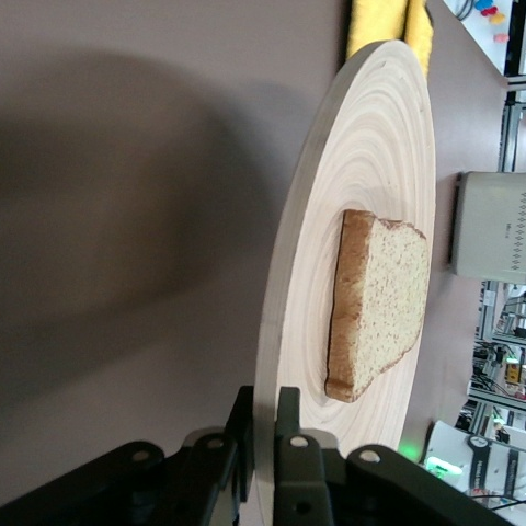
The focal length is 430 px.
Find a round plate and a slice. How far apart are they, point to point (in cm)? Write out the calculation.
Round plate: at (367, 158), depth ≈ 24.8 cm
Slice: at (381, 282), depth ≈ 27.1 cm
Offset in the image plane ≈ 7.4 cm
Depth offset = 27.1 - 24.8 = 2.3 cm
Distance = √(offset in the image plane² + depth offset²) = √(7.4² + 2.3²) = 7.7 cm
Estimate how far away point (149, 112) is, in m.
0.24
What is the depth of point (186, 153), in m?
0.26
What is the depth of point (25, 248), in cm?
19.0
